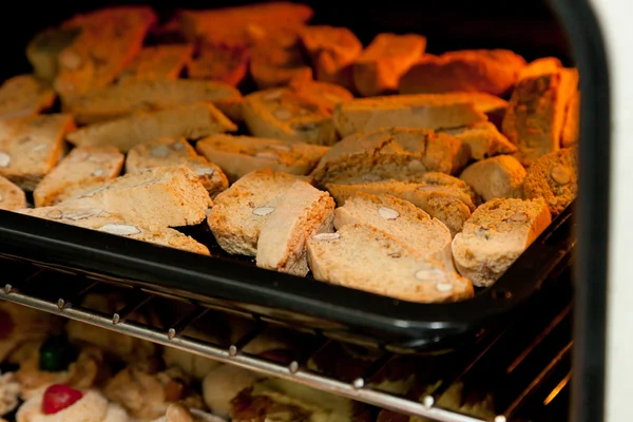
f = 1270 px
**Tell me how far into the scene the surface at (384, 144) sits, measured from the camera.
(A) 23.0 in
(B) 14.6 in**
A

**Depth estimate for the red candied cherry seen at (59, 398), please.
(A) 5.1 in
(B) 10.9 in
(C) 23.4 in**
C

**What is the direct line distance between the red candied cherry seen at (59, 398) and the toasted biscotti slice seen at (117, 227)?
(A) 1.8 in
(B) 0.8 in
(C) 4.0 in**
C

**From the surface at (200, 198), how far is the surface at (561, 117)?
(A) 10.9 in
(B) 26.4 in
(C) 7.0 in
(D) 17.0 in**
C

